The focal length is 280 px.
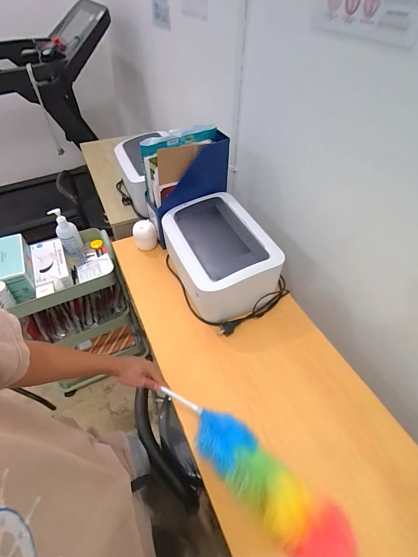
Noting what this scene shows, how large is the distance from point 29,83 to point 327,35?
4.248ft

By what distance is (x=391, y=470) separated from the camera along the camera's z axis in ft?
1.84

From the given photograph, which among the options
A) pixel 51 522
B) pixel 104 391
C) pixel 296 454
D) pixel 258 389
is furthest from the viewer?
pixel 104 391

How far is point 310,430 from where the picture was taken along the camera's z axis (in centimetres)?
61.7

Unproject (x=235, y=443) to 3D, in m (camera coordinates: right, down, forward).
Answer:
(0.054, 0.337, 0.577)

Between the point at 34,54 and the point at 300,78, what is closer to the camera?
the point at 300,78

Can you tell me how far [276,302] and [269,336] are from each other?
114mm

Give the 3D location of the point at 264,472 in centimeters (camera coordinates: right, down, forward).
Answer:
(10.5, 36.9, 53.7)

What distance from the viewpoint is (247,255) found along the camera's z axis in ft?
2.33

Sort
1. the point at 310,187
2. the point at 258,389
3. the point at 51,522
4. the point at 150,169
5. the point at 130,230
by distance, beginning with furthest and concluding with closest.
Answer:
the point at 130,230, the point at 310,187, the point at 150,169, the point at 258,389, the point at 51,522

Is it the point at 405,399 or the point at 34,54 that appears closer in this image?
the point at 405,399

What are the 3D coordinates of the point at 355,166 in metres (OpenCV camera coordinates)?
(0.432, -0.330, 0.832)

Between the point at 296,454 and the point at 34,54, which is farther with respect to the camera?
the point at 34,54

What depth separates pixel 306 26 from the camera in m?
0.66

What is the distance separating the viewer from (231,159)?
1065 millimetres

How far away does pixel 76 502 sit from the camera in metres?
0.30

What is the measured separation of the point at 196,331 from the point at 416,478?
0.55m

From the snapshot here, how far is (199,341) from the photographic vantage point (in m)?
0.76

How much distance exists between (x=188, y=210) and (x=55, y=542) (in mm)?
742

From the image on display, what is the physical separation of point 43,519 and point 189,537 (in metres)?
0.99

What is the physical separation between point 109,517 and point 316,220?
3.100 feet

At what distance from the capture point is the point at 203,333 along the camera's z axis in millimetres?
770

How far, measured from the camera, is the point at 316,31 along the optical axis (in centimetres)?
65.0
